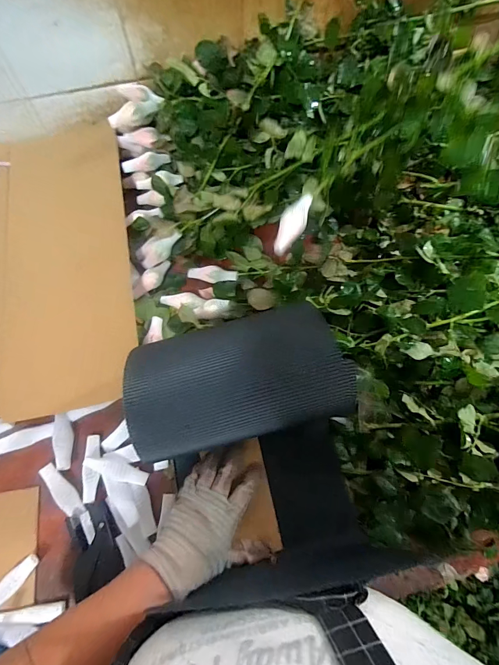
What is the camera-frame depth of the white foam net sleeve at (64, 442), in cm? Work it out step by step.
Edges: (62, 413), (62, 471)
Actual size parallel to the image plane ≈ 8.3 cm
Size in the image = 471 - 413 = 58 px
Focal length ≈ 340 px
Depth = focal length * actual size / size in the image = 340 * 8.3 / 58 = 48.7 cm
